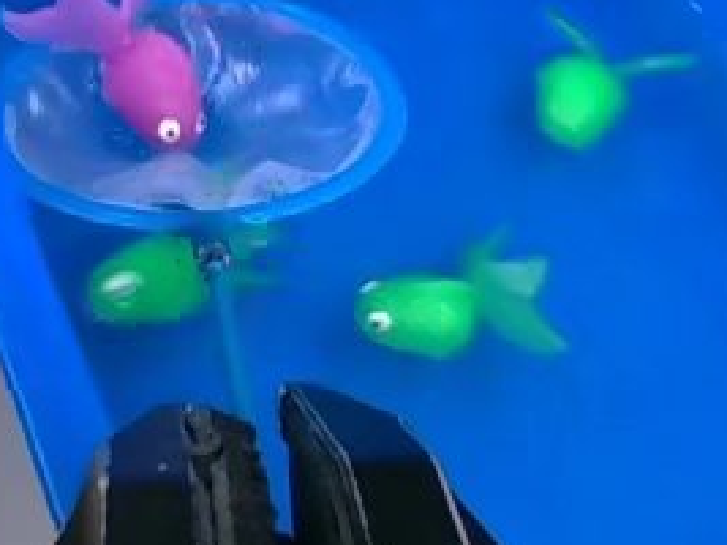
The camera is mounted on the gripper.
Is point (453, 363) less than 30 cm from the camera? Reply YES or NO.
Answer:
YES
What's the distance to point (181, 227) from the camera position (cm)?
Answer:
18.7 cm
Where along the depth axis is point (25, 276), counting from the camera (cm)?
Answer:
13.7 cm
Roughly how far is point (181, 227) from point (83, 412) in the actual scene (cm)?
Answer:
7.0 cm
